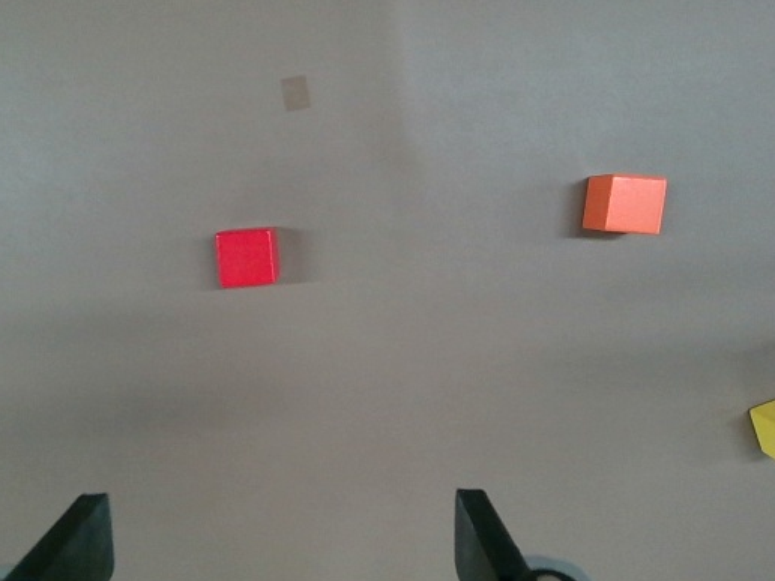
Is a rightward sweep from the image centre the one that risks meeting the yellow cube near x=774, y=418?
Yes

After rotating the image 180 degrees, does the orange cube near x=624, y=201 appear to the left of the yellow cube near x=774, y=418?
No

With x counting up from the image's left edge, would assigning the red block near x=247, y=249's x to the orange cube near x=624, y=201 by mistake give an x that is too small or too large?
Too small

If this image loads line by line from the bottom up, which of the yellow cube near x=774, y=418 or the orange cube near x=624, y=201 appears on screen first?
The yellow cube

